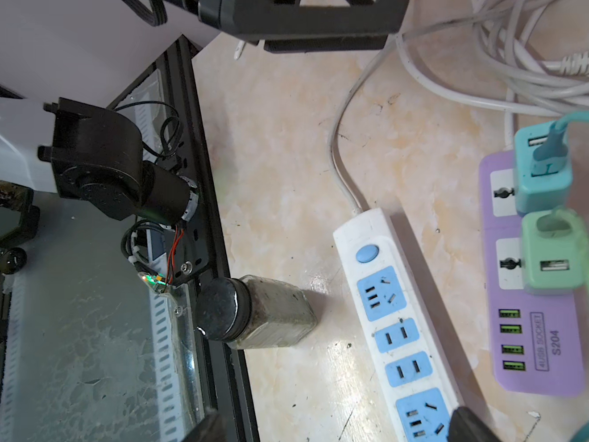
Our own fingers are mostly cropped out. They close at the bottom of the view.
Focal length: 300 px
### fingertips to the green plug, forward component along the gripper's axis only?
Approx. 0.081 m.

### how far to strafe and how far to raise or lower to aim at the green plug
Move 0.116 m to the right and 0.016 m up to align with the green plug.

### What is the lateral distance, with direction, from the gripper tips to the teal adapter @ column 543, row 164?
0.118 m to the right.

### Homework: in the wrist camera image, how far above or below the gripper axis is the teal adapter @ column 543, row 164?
Approximately 0.054 m up.

